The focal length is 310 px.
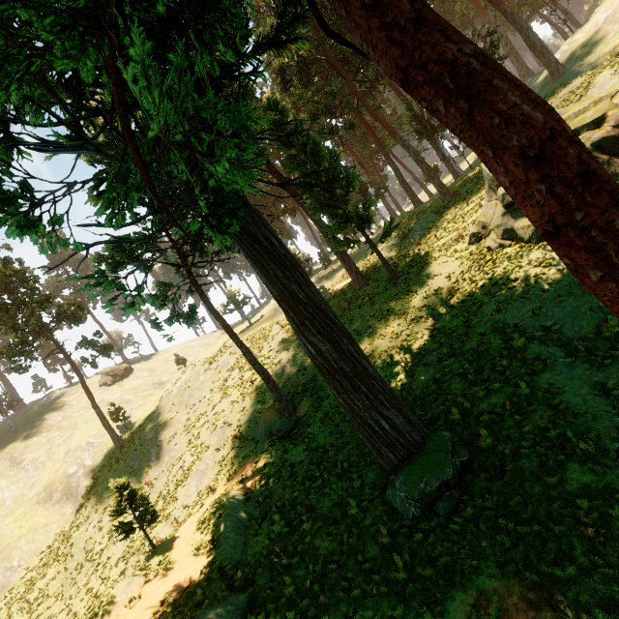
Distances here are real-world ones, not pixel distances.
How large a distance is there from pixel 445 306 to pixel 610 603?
12.8 m

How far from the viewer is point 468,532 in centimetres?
819

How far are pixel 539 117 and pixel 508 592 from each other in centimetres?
910

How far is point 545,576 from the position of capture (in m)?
6.52

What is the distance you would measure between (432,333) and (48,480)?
40613mm

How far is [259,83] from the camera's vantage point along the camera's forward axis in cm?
4381

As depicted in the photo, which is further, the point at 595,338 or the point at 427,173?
the point at 427,173

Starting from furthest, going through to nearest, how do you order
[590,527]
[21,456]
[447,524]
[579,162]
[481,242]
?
1. [21,456]
2. [481,242]
3. [447,524]
4. [590,527]
5. [579,162]

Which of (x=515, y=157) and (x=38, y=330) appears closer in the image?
(x=515, y=157)

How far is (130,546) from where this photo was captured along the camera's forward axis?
2120 centimetres

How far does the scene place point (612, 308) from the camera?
8.05 ft

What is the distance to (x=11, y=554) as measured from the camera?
86.1ft

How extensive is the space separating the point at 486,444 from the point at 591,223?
9.47 m

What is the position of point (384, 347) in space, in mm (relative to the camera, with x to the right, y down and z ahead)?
(4318, 2201, 17828)

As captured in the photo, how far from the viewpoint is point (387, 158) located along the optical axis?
41719mm

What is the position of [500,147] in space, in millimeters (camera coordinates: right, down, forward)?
(1475, -1251, 2391)

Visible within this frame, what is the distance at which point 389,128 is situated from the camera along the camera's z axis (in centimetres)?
2780

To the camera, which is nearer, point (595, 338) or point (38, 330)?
point (595, 338)

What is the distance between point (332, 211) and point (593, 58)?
2790 cm

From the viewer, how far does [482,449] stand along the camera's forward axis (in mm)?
9820

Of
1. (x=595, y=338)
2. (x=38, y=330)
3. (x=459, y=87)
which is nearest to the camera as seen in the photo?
(x=459, y=87)

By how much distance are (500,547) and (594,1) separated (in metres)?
107

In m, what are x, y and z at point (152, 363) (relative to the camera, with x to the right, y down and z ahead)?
(-30.93, 10.56, 60.91)
